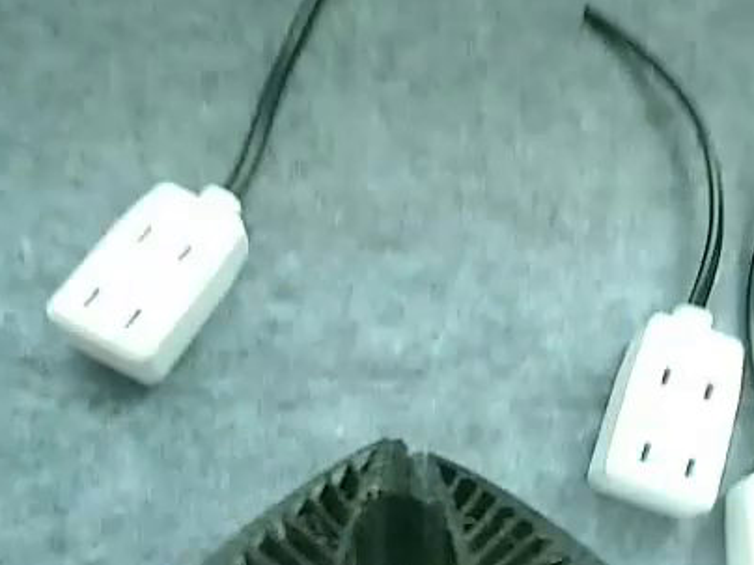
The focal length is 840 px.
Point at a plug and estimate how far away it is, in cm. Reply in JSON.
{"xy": [131, 308], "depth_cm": 21.0}
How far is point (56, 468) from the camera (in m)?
0.216
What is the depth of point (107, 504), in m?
0.214
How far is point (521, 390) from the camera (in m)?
0.236
